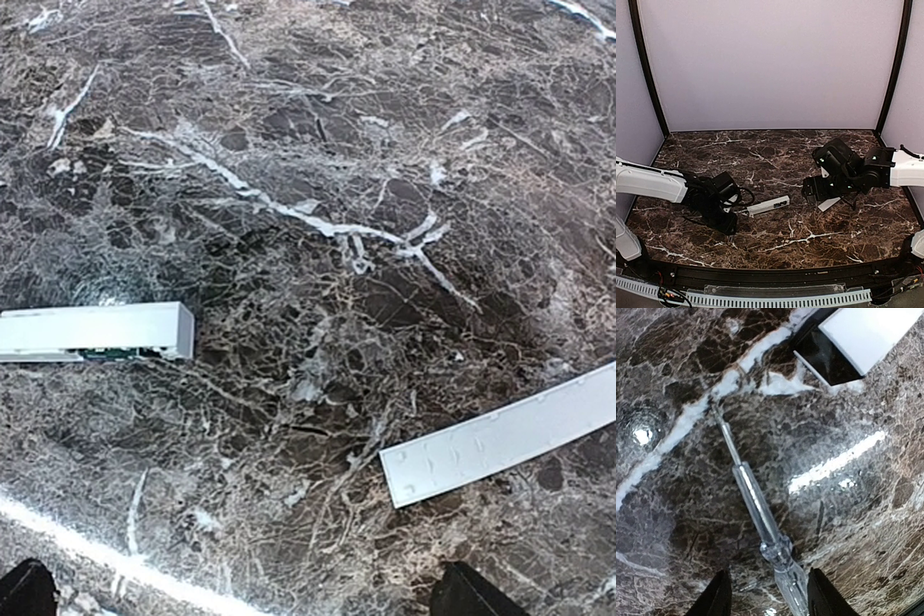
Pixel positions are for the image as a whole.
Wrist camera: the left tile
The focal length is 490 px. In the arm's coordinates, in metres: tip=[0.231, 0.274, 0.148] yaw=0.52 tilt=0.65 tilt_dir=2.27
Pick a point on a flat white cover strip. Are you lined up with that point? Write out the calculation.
Flat white cover strip: at (511, 429)
Going straight down, the gripper lands at: (285, 506)
Gap right in the picture ~ 0.113 m
Gap up in the picture ~ 0.032 m
Picture right, in the arm's axes = (cos(yaw), sin(yaw)) = (cos(0.52), sin(0.52)) = (0.868, 0.497)
Picture up, in the arm's axes = (-sin(yaw), cos(yaw)) = (-0.497, 0.868)
Move = gap right * picture right + gap up * picture up = 0.113 * (0.868, 0.497) + 0.032 * (-0.497, 0.868) = (0.082, 0.084) m
Target = tip + move = (0.231, 0.274) + (0.082, 0.084) = (0.313, 0.358) m
Distance to move = sqrt(0.082**2 + 0.084**2) = 0.117 m
Lined up (within 0.02 m)? 0.117 >= 0.02, so no
